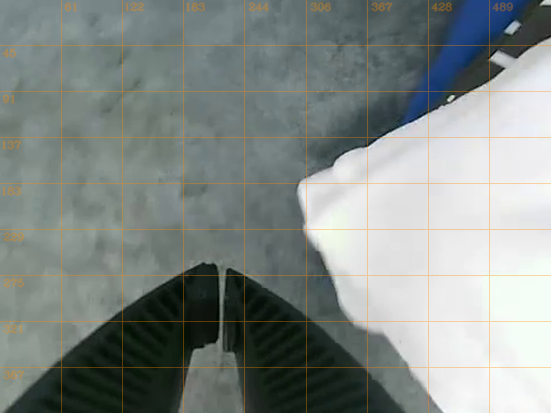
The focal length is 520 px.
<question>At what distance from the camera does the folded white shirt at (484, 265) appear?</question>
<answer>7.1 in.</answer>
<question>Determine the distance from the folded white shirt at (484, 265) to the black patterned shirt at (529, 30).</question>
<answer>3.2 in.</answer>
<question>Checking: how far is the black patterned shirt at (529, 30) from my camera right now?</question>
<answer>7.1 in.</answer>
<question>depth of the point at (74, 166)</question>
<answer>8.7 in.</answer>
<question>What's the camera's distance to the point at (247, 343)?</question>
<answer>4.2 in.</answer>
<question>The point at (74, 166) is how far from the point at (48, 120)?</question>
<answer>0.8 in.</answer>
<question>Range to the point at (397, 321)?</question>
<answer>7.5 in.</answer>
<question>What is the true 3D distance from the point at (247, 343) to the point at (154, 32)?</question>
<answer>5.8 in.</answer>
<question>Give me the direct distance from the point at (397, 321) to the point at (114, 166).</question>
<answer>5.2 in.</answer>
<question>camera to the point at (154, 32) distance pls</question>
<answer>8.1 in.</answer>
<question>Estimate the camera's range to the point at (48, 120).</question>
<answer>8.5 in.</answer>
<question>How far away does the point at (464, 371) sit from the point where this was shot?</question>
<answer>7.5 in.</answer>
